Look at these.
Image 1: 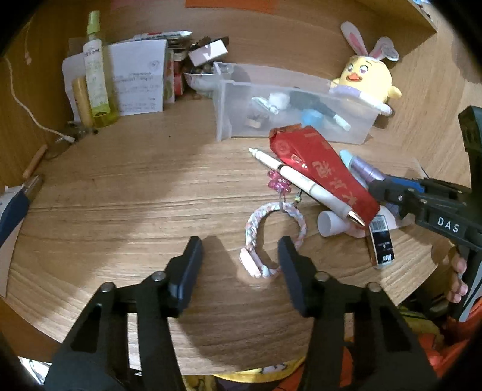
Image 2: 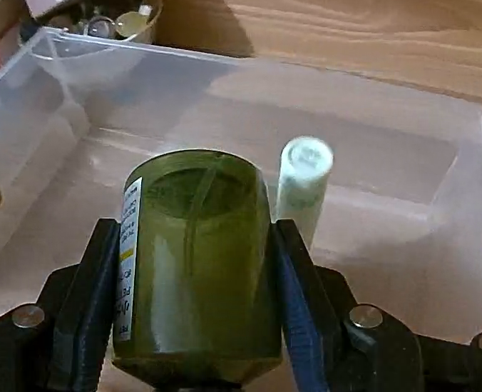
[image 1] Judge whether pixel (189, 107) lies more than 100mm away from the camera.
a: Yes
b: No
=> a
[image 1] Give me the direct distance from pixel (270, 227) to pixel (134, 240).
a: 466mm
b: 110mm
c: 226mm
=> b
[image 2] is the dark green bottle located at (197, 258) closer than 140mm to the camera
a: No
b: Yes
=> b
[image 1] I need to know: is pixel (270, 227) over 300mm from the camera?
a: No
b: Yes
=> a
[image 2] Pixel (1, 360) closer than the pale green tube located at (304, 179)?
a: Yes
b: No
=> a
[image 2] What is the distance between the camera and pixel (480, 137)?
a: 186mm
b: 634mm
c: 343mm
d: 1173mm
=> a
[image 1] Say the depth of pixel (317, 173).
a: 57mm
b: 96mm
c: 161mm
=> c
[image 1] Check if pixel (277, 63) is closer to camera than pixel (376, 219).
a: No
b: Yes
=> a
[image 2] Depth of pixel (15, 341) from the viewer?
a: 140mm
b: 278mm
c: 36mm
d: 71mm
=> d
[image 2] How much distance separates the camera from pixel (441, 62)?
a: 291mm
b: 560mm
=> a
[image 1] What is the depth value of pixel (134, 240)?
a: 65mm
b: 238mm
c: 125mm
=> c
